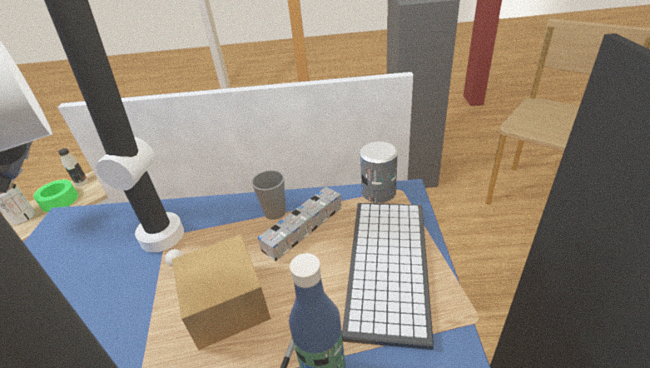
i need the depth for the cup at <270, 196>
No need to be exact. Reply in plain English.
Answer: 74 cm from the camera.
Distance of the point at <379, 195> from the lens? No need to be exact. Reply in plain English.
Answer: 78 cm from the camera.
What's the z-distance of the point at <355, 223> from the camera? No need to be exact. Reply in plain English.
Answer: 74 cm.
Determine the additional camera distance of the point at <210, 319> over the bottle at <315, 325>. No need to be exact. Reply in plain English.
Answer: About 13 cm further away.
